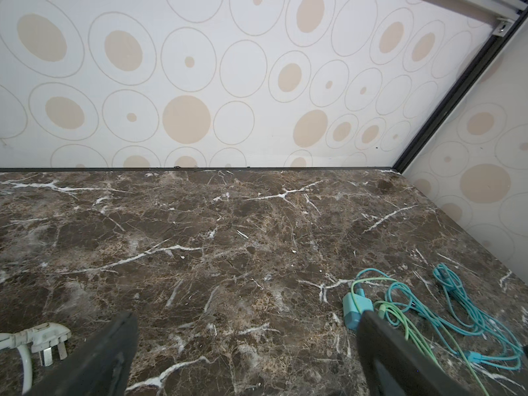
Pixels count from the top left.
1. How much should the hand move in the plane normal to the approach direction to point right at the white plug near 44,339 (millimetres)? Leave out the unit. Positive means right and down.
(-215, 146)
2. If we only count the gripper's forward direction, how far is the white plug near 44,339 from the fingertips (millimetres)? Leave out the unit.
85
